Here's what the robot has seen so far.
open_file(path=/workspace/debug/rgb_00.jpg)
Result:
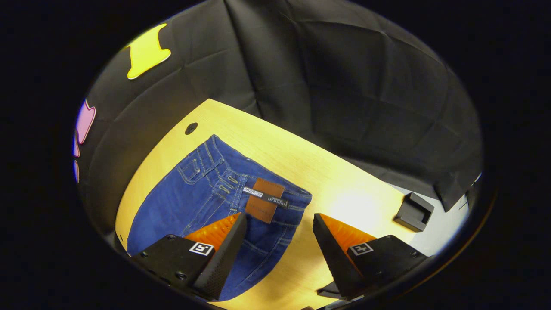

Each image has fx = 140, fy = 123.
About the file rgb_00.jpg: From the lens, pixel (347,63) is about 331 mm away.
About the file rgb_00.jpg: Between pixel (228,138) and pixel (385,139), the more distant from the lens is pixel (385,139).
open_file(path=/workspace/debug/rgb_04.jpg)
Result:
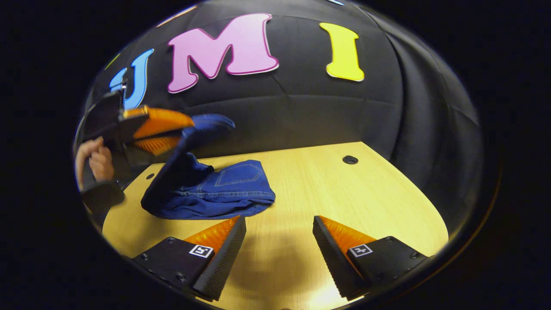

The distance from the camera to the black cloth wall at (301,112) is 418 mm.
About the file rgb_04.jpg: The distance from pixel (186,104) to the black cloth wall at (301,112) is 381 mm.
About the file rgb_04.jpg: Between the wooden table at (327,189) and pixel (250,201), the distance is 181 mm.
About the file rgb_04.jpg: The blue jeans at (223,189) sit 297 mm from the camera.
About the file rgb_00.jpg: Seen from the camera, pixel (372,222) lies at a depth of 153 mm.
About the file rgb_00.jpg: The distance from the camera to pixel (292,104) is 637 mm.
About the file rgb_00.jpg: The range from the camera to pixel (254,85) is 587 mm.
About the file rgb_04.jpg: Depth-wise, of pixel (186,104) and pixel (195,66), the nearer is pixel (195,66).
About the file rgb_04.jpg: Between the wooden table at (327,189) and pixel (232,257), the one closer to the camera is pixel (232,257).
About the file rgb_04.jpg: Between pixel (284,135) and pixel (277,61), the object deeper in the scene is pixel (284,135).
